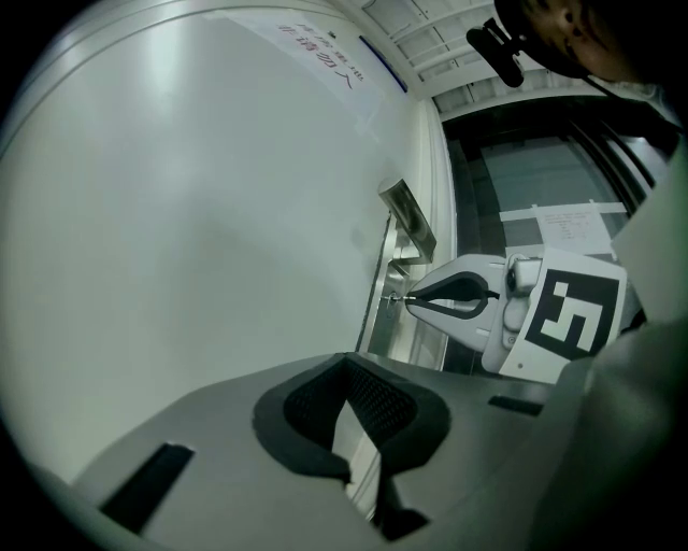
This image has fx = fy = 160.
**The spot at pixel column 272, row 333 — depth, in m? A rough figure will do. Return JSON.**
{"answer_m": 0.12}

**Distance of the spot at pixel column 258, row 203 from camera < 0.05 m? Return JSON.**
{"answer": false}

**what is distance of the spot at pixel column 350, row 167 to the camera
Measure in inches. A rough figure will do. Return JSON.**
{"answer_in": 7}

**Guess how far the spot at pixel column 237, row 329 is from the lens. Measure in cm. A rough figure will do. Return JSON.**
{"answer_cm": 10}

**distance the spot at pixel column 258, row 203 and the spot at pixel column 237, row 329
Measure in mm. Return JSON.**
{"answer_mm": 95}

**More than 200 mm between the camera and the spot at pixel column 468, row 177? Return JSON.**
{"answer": true}

